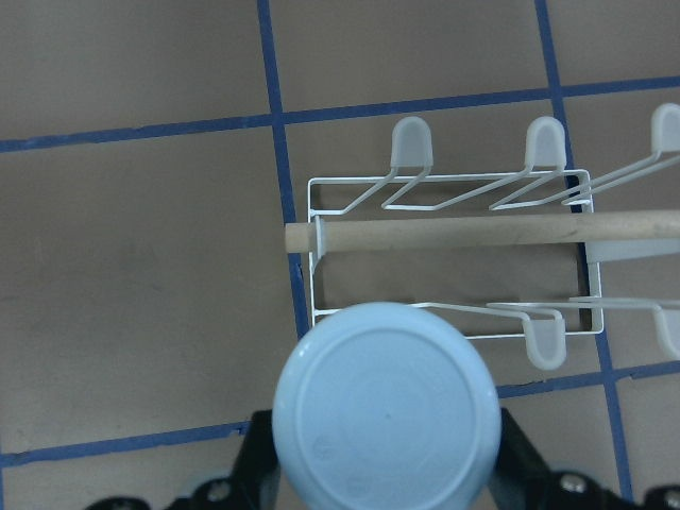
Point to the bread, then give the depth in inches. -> I don't see any bread in this image.
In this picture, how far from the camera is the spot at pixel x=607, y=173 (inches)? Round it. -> 16 in
